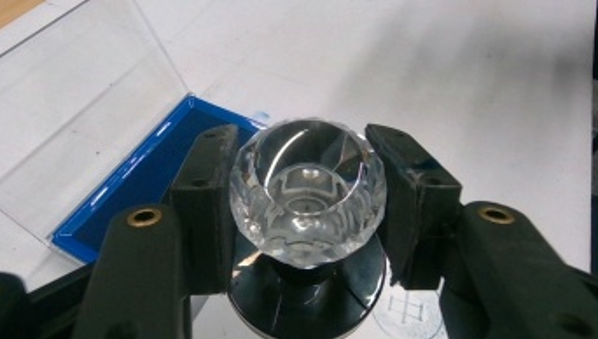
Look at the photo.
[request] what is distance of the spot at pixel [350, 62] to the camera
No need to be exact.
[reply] About 33 cm from the camera.
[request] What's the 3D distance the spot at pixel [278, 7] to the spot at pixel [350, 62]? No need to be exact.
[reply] Around 10 cm.
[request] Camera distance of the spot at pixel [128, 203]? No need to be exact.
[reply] Approximately 22 cm.
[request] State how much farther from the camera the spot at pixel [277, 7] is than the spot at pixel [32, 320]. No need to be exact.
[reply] 32 cm more distance.
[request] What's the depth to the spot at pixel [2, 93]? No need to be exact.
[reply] 18 cm, roughly.
